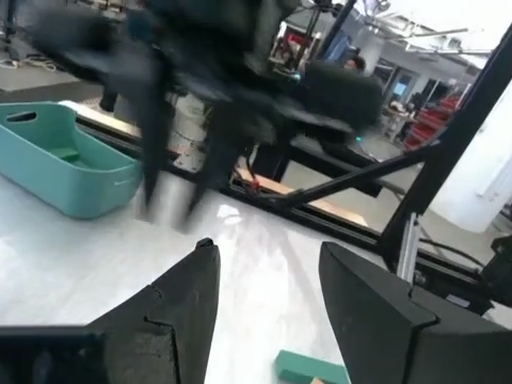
The fingertips would draw level with the green block at column 299, row 368 after a forward move of sixteen centimetres.
The fingertips would draw level with the teal bin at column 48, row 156 after a forward move of thirty centimetres.
For the TCP to aim directly at the green block at column 299, row 368, the required in-plane correction is five centimetres right and twenty-two centimetres down.
I need to move sideways to line up with the teal bin, and the move is twenty-four centimetres left.
